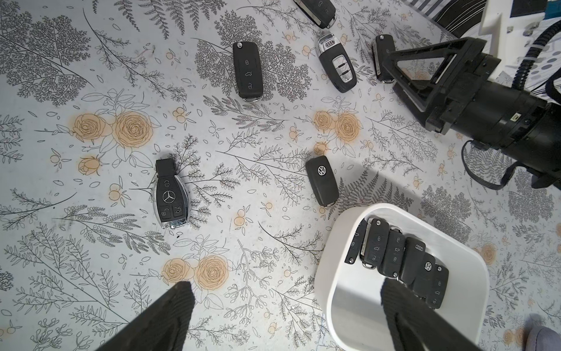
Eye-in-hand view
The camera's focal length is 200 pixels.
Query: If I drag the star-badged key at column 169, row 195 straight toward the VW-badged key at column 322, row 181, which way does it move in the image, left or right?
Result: Right.
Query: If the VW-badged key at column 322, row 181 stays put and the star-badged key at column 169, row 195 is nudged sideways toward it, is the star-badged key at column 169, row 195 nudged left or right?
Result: Right.
